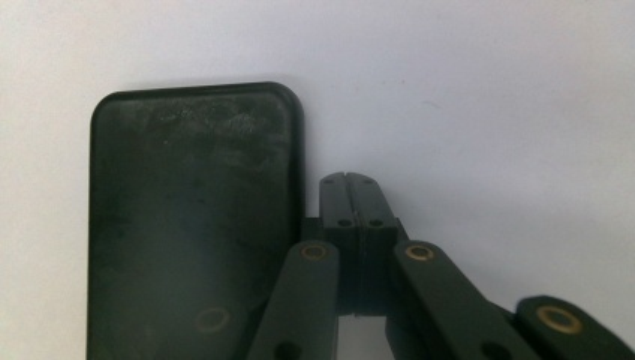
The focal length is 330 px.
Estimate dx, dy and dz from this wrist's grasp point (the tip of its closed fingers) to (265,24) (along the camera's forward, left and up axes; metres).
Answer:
(0.004, 0.027, 0.064)

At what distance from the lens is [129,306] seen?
4.28 inches

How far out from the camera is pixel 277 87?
104 millimetres

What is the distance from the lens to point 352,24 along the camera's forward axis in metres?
0.112

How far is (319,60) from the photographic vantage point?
0.371 ft

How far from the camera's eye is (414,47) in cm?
10.9

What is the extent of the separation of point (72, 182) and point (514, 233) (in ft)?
0.522

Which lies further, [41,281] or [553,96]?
[41,281]

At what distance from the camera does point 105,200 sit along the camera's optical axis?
0.111m

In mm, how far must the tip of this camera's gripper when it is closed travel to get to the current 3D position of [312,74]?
47

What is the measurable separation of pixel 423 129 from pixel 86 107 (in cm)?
12.5

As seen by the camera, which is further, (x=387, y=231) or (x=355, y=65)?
(x=355, y=65)

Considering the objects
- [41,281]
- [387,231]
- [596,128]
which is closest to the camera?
[387,231]

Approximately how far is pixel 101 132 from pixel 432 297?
11.5cm

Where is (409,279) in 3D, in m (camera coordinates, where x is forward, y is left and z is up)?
(0.061, -0.018, -0.019)

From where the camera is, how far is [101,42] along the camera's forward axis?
4.88 inches

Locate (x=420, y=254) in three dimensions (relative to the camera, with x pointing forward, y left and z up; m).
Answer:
(0.069, -0.022, -0.016)

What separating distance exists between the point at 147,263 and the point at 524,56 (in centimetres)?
14.2

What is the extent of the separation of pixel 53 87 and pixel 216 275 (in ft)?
0.332

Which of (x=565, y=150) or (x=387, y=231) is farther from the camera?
(x=565, y=150)

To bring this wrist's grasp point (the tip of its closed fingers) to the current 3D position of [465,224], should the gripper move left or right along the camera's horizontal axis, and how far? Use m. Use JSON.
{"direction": "right", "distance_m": 0.039}

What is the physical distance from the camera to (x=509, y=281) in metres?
0.103

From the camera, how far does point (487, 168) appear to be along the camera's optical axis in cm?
10.5

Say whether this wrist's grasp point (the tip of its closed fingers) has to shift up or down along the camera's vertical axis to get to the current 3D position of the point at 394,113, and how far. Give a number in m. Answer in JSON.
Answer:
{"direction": "up", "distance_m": 0.031}

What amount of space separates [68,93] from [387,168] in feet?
0.409

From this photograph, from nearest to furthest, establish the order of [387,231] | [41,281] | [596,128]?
1. [387,231]
2. [596,128]
3. [41,281]

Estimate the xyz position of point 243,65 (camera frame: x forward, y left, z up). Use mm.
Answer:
(117, 26, 41)
